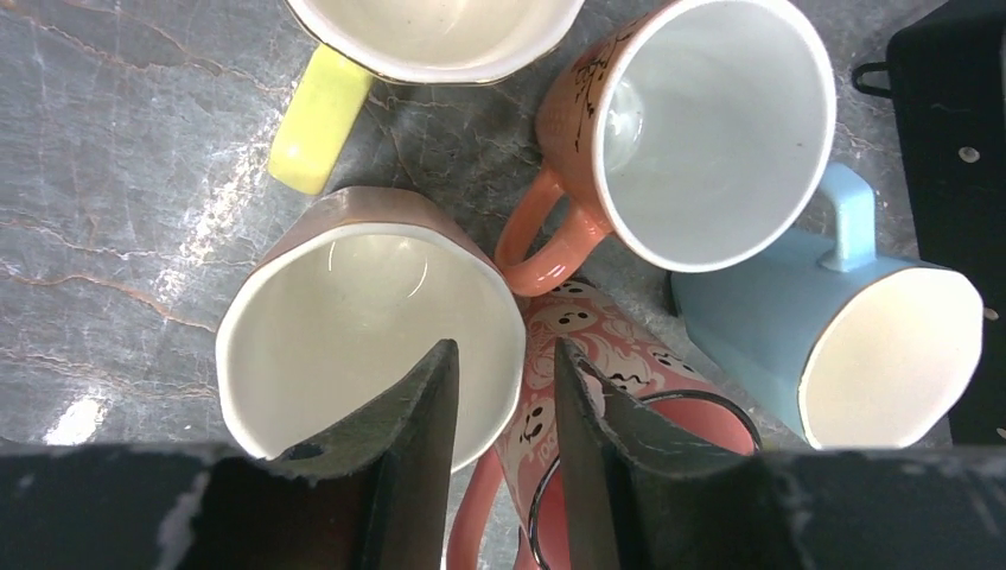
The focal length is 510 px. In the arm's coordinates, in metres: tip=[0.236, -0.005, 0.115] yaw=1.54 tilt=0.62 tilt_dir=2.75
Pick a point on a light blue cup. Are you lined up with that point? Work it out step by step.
Light blue cup: pixel (836, 325)
Where the gripper would land if lowered straight down: (504, 350)
Error right in the image ~ 0.117 m
Error up in the image ~ -0.003 m
Image right, in the arm's axes = (cos(yaw), sin(yaw)) = (cos(1.54), sin(1.54)) = (0.031, 1.000)
Image up, in the arm's axes = (-sin(yaw), cos(yaw)) = (-1.000, 0.031)
Move = error right * image right + error up * image up = 0.117 * (0.031, 1.000) + (-0.003) * (-1.000, 0.031) = (0.007, 0.117) m
Goal = tip + move = (0.236, -0.005) + (0.007, 0.117) = (0.243, 0.112) m
Distance to move = sqrt(0.007**2 + 0.117**2) = 0.117 m
Lined up (within 0.02 m)? 0.117 >= 0.02, so no
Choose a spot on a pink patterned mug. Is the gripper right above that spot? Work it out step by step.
Pink patterned mug: pixel (574, 314)
Where the gripper would land if lowered straight down: (504, 350)
Error right in the image ~ 0.044 m
Error up in the image ~ -0.014 m, ignoring height (the point only appears above the landing spot because of the viewpoint)
Image right, in the arm's axes = (cos(yaw), sin(yaw)) = (cos(1.54), sin(1.54)) = (0.031, 1.000)
Image up, in the arm's axes = (-sin(yaw), cos(yaw)) = (-1.000, 0.031)
Move = error right * image right + error up * image up = 0.044 * (0.031, 1.000) + (-0.014) * (-1.000, 0.031) = (0.015, 0.044) m
Goal = tip + move = (0.236, -0.005) + (0.015, 0.044) = (0.251, 0.039) m
Distance to move = sqrt(0.015**2 + 0.044**2) = 0.046 m
Lined up (within 0.02 m)? 0.046 >= 0.02, so no
